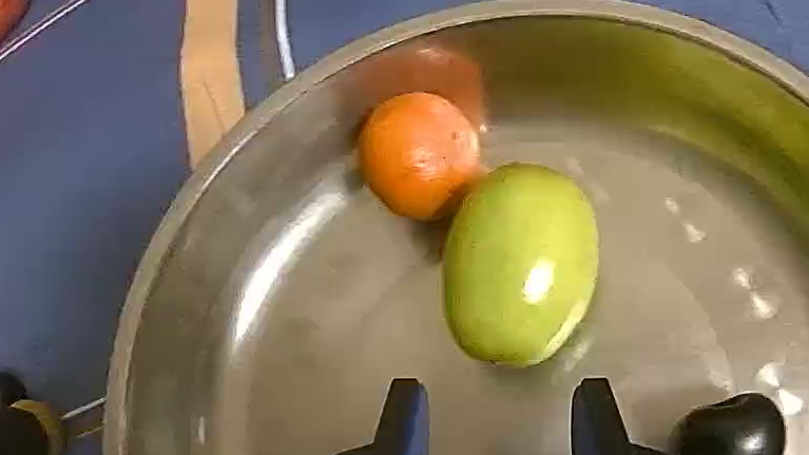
Which of the dark fruit at 728,442 or the green fruit at 523,238 leaves more empty space between itself and the bottom of the image?
[A] the dark fruit [B] the green fruit
B
Suppose a camera move to centre the dark fruit at 728,442 is too large. Which side of centre will the dark fruit at 728,442 end up on, right or left?
[A] left [B] right
A
Would sliding the dark fruit at 728,442 leftward in the image start closing the horizontal gap to the green fruit at 523,238?
[A] yes [B] no
A
If you cropped rows off the bottom of the photo one at a time, which of the green fruit at 523,238 or the dark fruit at 728,442 would disappear first?
[A] the green fruit [B] the dark fruit
B
